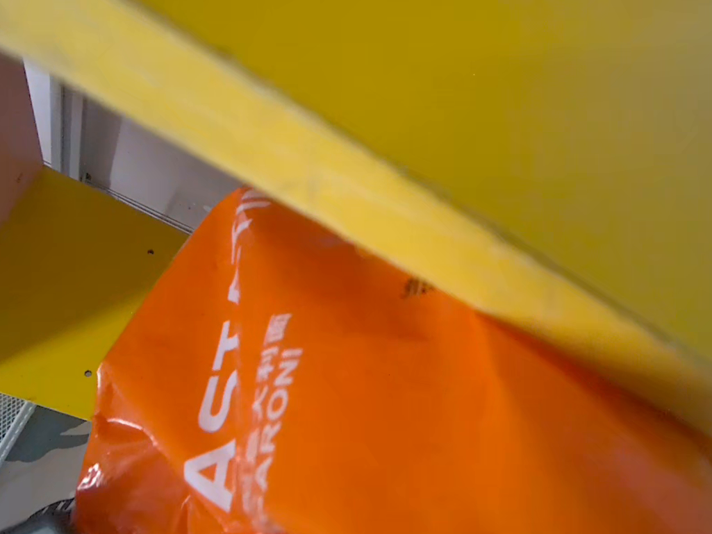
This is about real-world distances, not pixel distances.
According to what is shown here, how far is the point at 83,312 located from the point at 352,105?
511 millimetres

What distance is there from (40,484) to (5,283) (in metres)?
0.24

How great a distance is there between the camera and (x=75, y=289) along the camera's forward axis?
475mm

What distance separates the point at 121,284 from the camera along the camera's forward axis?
19.42 inches

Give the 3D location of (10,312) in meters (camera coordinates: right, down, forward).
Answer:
(-0.314, 0.039, 0.448)

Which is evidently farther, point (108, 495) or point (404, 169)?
point (108, 495)

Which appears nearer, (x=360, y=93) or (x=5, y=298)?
(x=360, y=93)

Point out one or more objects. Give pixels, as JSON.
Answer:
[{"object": "orange macaroni bag", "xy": [406, 443]}]

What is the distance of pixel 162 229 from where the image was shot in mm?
525

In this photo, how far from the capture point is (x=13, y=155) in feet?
1.40

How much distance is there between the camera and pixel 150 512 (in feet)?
0.44

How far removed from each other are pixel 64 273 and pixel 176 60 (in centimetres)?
51.6

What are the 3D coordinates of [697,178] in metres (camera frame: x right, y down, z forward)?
(0.047, -0.011, 0.062)

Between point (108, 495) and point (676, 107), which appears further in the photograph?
point (108, 495)

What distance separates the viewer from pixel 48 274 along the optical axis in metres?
0.47

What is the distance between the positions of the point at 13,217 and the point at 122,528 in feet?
1.43

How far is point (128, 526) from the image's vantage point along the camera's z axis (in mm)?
137

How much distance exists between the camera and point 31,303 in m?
0.46
